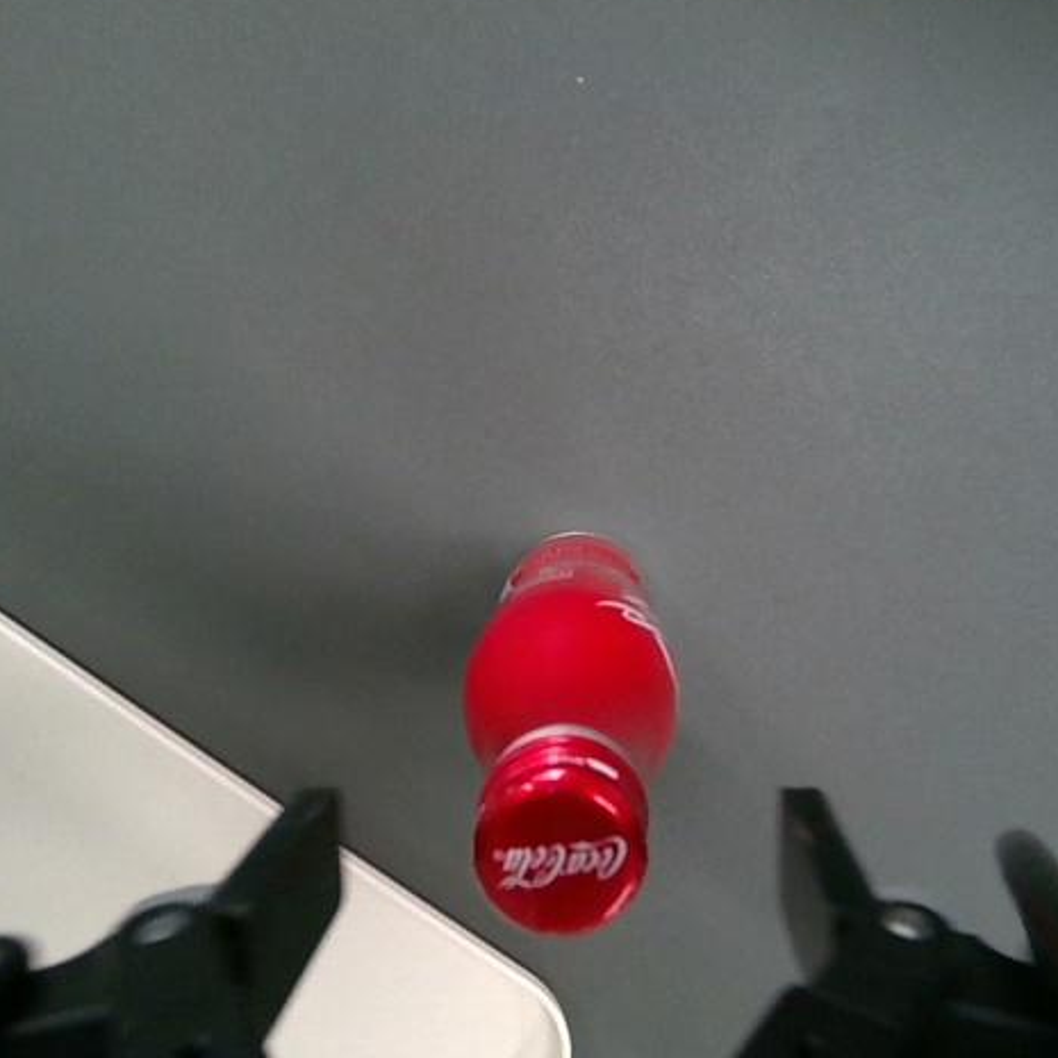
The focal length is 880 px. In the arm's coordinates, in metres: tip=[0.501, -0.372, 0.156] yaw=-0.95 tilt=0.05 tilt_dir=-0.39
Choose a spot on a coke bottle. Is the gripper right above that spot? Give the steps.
Coke bottle: pixel (569, 688)
Where the gripper would land: (549, 814)
Gap right in the picture ~ 0.005 m
Gap up in the picture ~ 0.020 m
Picture right, in the arm's axes = (cos(yaw), sin(yaw)) = (cos(-0.95), sin(-0.95)) = (0.582, -0.813)
Picture up, in the arm's axes = (-sin(yaw), cos(yaw)) = (0.813, 0.582)
Move = gap right * picture right + gap up * picture up = 0.005 * (0.582, -0.813) + 0.020 * (0.813, 0.582) = (0.019, 0.008) m
New position = tip + move = (0.501, -0.372) + (0.019, 0.008) = (0.520, -0.364) m
Length of the move = sqrt(0.019**2 + 0.008**2) = 0.021 m
Lined up (within 0.02 m)? 0.021 >= 0.02, so no
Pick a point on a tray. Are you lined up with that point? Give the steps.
Tray: pixel (73, 806)
Where the gripper would land: (549, 814)
Gap right in the picture ~ -0.171 m
Gap up in the picture ~ -0.059 m
Picture right, in the arm's axes = (cos(yaw), sin(yaw)) = (cos(-0.95), sin(-0.95)) = (0.582, -0.813)
Picture up, in the arm's axes = (-sin(yaw), cos(yaw)) = (0.813, 0.582)
Move = gap right * picture right + gap up * picture up = -0.171 * (0.582, -0.813) + (-0.059) * (0.813, 0.582) = (-0.147, 0.105) m
New position = tip + move = (0.501, -0.372) + (-0.147, 0.105) = (0.354, -0.267) m
Length of the move = sqrt((-0.147)**2 + 0.105**2) = 0.181 m
Lined up (within 0.02 m)? 0.181 >= 0.02, so no
